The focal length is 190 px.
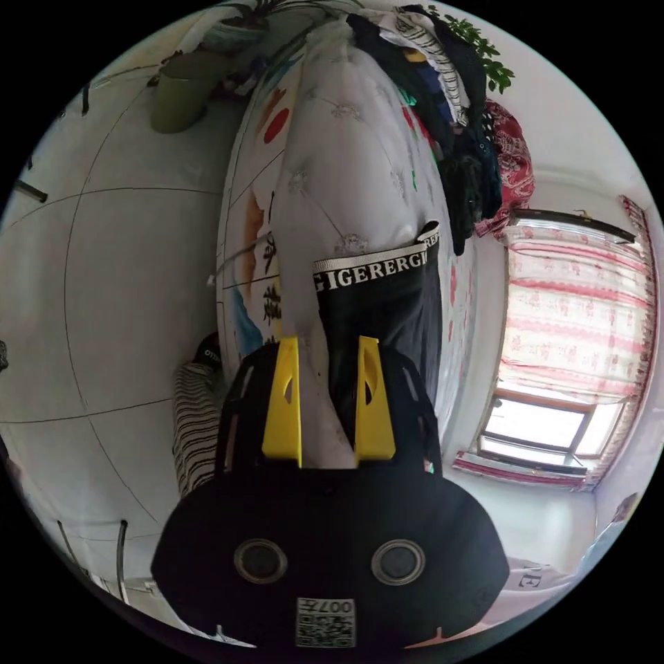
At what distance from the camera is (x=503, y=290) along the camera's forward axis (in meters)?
1.657

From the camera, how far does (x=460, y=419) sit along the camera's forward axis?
219.9 centimetres

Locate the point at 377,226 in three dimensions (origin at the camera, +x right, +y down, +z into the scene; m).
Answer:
(0.047, -0.119, 0.188)

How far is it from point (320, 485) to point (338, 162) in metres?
0.251

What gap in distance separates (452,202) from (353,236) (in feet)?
2.125

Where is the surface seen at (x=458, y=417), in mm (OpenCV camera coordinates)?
(1716, 1103, 2211)

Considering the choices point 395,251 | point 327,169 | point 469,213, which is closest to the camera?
point 327,169

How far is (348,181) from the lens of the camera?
0.531 ft

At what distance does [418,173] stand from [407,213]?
176 mm

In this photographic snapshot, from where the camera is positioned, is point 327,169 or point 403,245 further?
point 403,245

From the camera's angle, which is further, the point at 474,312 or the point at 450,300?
the point at 474,312

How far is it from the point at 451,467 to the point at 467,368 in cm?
163.5

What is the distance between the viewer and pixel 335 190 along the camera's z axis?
0.165 metres

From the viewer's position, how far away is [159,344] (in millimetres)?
500

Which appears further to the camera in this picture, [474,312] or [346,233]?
[474,312]

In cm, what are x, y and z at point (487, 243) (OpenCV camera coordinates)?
(177.5, -107.4, 166.4)

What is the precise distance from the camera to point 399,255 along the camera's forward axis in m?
0.215

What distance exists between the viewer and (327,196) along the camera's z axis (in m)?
0.170

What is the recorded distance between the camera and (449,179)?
461 millimetres

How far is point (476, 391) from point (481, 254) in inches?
65.67

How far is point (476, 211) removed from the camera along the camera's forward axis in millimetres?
713

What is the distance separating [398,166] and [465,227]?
0.607m

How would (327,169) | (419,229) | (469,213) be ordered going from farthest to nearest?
(469,213)
(419,229)
(327,169)
